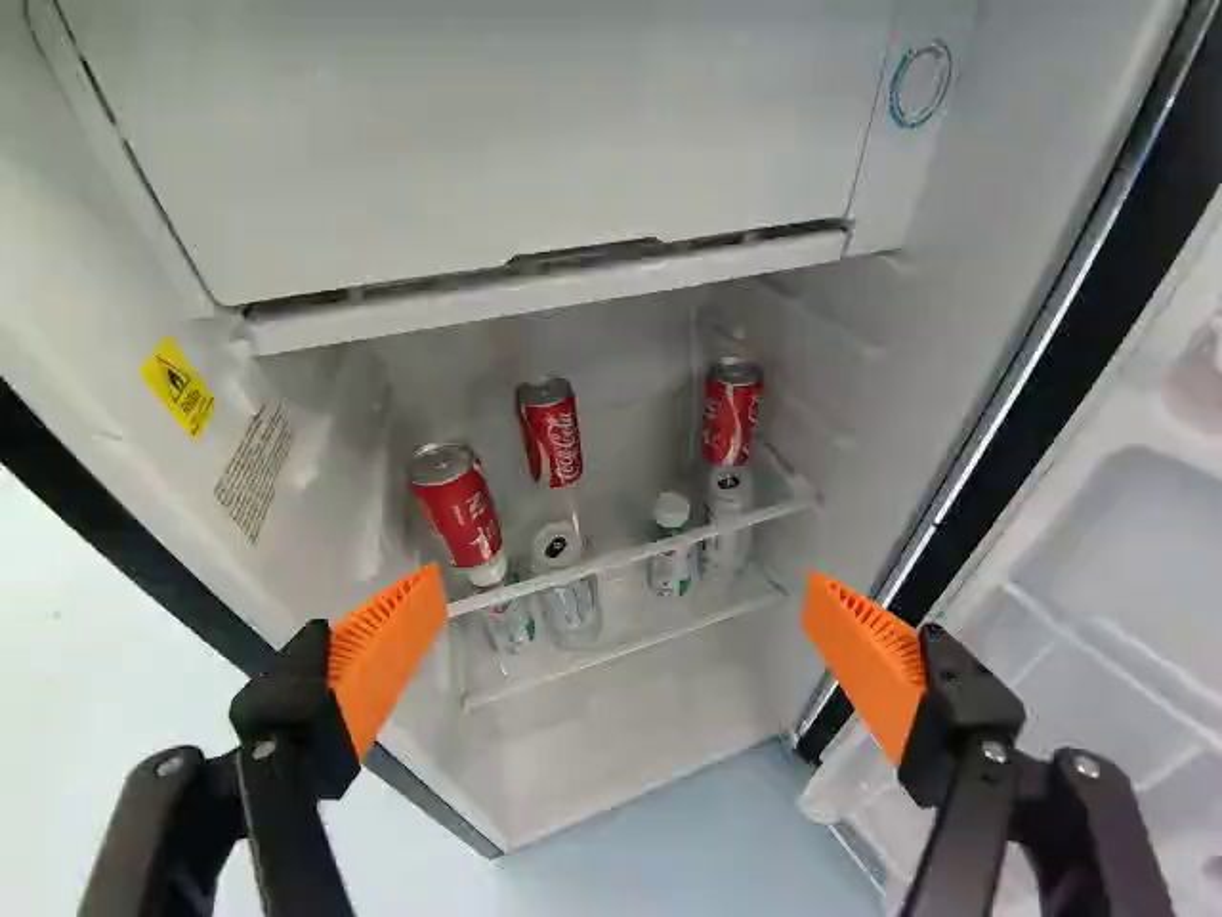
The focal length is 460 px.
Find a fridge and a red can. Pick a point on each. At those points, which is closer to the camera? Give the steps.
Fridge: at (308, 228), depth ≈ 18.8 cm
Red can: at (736, 381), depth ≈ 43.9 cm
Depths: 18.8 < 43.9
Answer: fridge
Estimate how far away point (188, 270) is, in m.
0.18
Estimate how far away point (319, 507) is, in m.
0.27
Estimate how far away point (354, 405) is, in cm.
36.3
